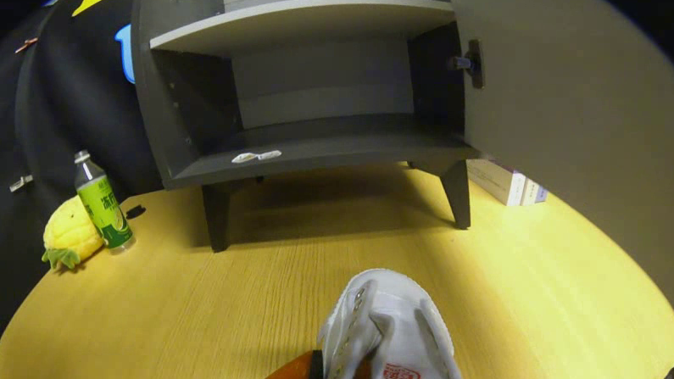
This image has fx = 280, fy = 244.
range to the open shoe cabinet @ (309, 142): 335 millimetres
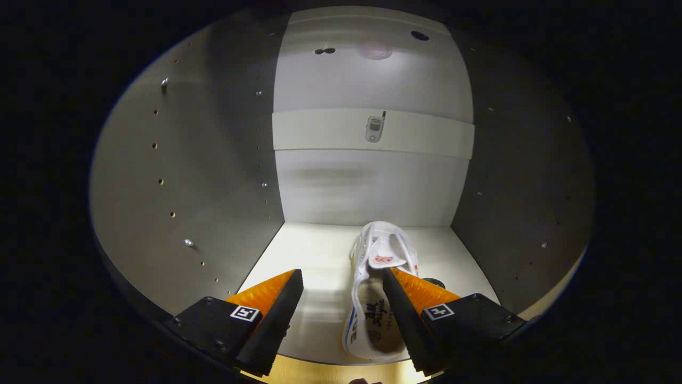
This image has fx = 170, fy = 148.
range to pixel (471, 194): 253 millimetres
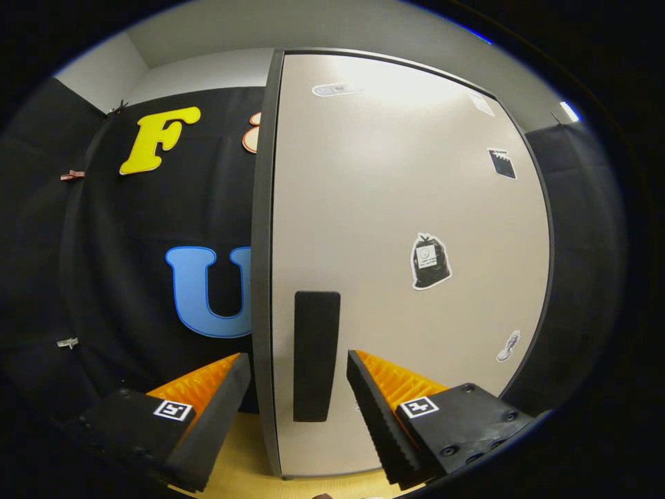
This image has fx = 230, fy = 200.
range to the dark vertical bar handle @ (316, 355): 167 millimetres
